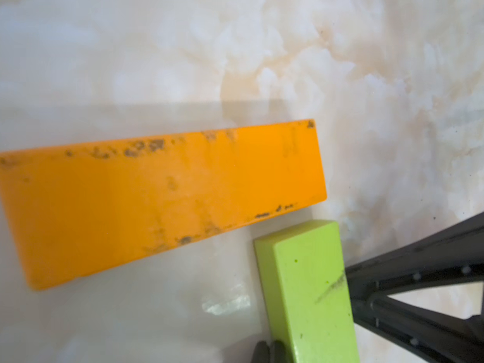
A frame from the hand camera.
Based on the photo, the length of the orange block seen at 159,199 is estimated at 0.085 metres.
The real-world distance between the green block seen at 308,304 and the orange block seen at 159,199 is approximately 0.056 metres.
Checking the orange block seen at 159,199 against the green block seen at 308,304, the one with less depth is the orange block.
